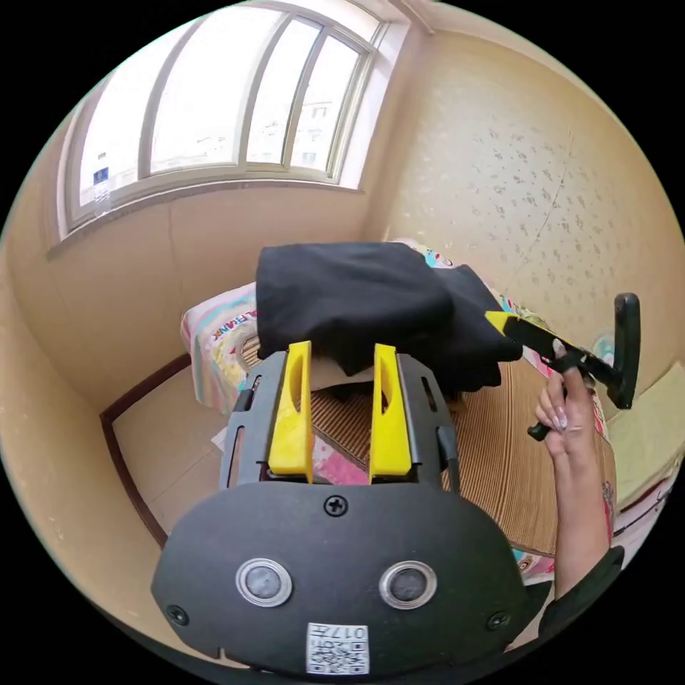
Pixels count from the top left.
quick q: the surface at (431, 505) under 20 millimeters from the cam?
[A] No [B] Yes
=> A
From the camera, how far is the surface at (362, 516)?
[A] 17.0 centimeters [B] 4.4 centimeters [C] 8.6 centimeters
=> B
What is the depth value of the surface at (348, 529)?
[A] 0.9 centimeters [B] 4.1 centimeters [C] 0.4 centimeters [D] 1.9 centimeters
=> B
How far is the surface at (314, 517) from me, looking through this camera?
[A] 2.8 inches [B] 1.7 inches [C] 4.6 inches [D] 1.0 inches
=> B
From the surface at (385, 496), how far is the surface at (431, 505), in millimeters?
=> 14 millimeters
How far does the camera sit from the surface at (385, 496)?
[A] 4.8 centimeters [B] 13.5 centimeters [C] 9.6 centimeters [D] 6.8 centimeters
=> A
